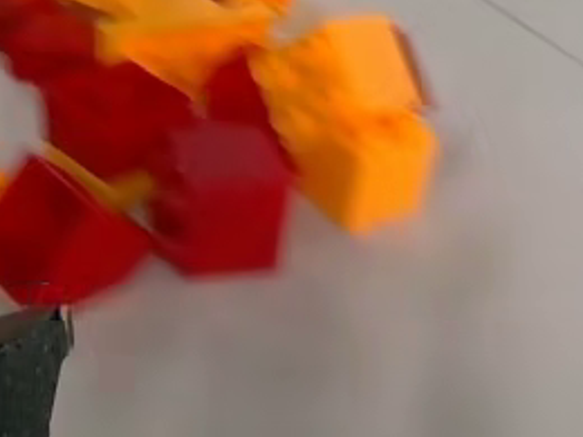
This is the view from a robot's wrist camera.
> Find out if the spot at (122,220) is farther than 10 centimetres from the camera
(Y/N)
Y
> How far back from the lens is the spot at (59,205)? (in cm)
22.5 centimetres
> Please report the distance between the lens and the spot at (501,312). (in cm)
25.4 centimetres
